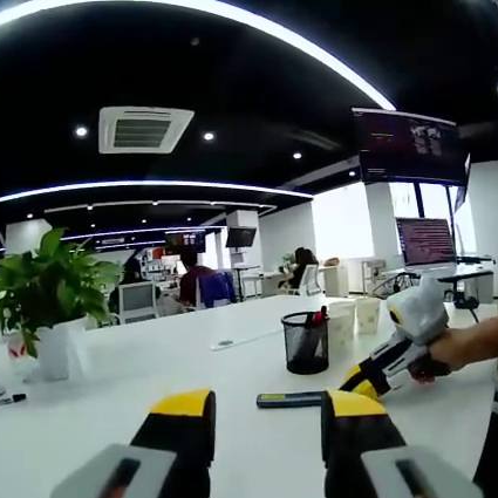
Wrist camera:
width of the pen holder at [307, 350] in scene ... 7.4 cm
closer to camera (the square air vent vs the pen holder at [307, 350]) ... the pen holder
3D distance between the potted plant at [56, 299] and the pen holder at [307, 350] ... 47.4 cm
